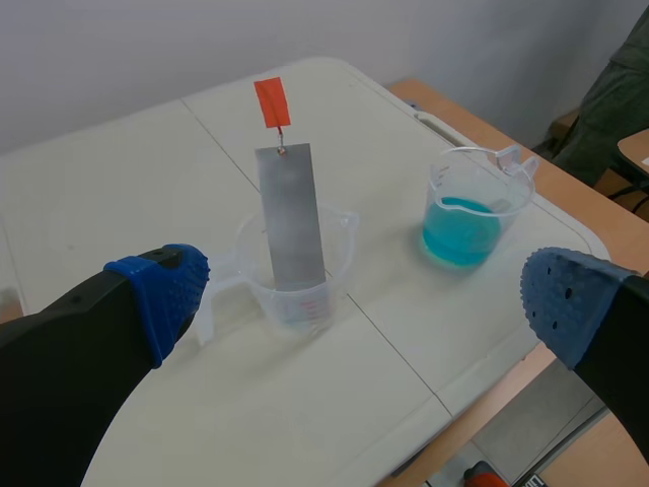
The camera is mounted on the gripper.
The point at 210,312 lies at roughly 35.5cm from the camera.
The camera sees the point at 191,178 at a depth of 47.2cm.
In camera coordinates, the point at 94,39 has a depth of 57.9cm.
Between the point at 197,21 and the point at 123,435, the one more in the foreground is the point at 123,435.
